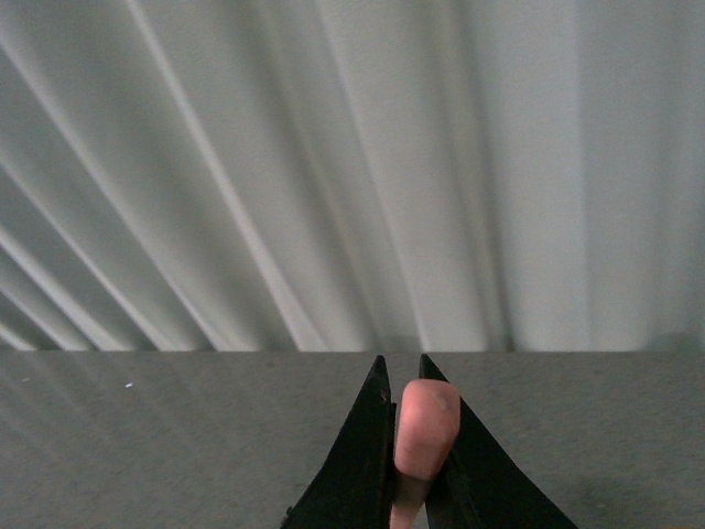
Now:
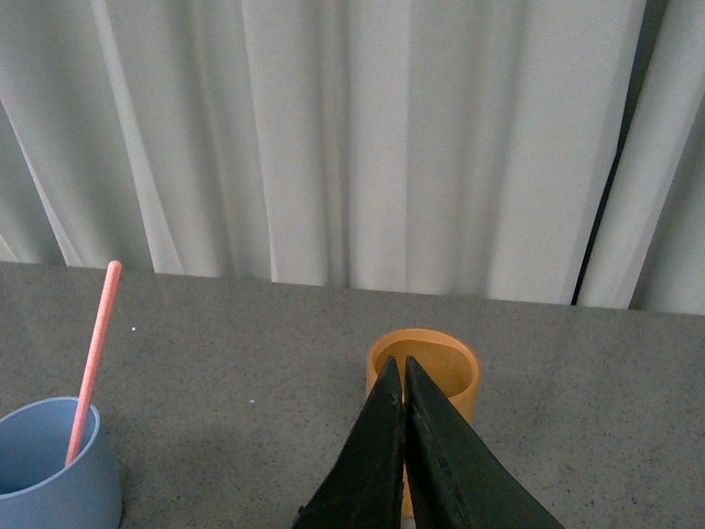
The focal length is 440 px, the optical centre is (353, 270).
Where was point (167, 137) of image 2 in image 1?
[289, 235]
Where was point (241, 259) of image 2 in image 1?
[386, 326]
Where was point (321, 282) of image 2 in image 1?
[483, 348]
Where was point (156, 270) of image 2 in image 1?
[303, 351]
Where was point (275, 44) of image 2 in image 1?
[392, 119]
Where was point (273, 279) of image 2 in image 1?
[425, 349]
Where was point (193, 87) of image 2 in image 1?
[304, 176]
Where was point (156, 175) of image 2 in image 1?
[285, 273]
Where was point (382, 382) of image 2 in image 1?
on the gripper
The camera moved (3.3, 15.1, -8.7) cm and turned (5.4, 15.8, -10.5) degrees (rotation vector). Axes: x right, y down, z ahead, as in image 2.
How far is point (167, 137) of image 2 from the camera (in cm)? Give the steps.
Same point in image 1: (289, 235)
Lens distortion: small
Corrected for the turn = (289, 235) rotated by (-5.4, -15.8, 10.5) degrees = (162, 252)
Shift in y = 252 - 137 = 115 px
Pixels from centre = 252 - 270 = -18 px
Depth = (focal length * move down - pixels from centre * move ahead) / shift = (440 * 15.1 - (-18) * (-8.7)) / 115 = (6644 - 156.6) / 115 = 6487.4 / 115 = 56.4 cm
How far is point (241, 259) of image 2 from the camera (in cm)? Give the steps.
Same point in image 1: (386, 326)
Lens distortion: small
Corrected for the turn = (386, 326) rotated by (-5.4, -15.8, 10.5) degrees = (248, 364)
Shift in y = 364 - 259 = 105 px
Pixels from centre = 364 - 270 = 94 px
Depth = (focal length * move down - pixels from centre * move ahead) / shift = (440 * 15.1 - 94 * (-8.7)) / 105 = (6644 - (-817.8)) / 105 = 7461.8 / 105 = 71.1 cm
